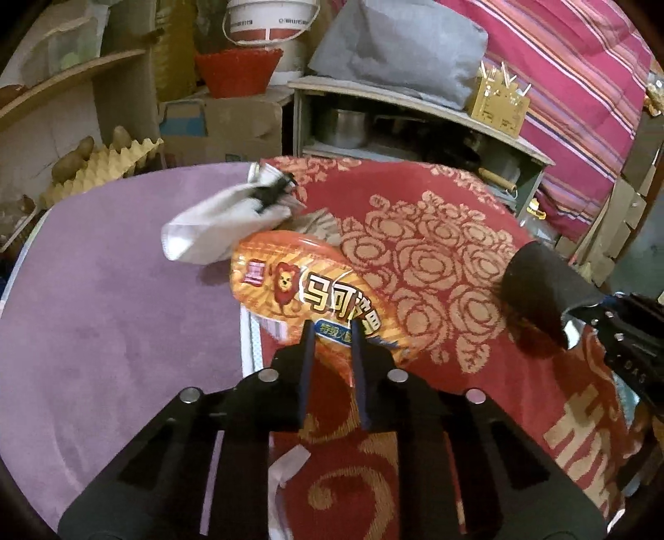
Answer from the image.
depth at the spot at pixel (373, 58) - 54 cm.
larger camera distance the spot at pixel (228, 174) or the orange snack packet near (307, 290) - The spot at pixel (228, 174).
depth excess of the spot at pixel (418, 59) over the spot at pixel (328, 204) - 24 cm.
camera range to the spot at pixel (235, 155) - 53 cm.
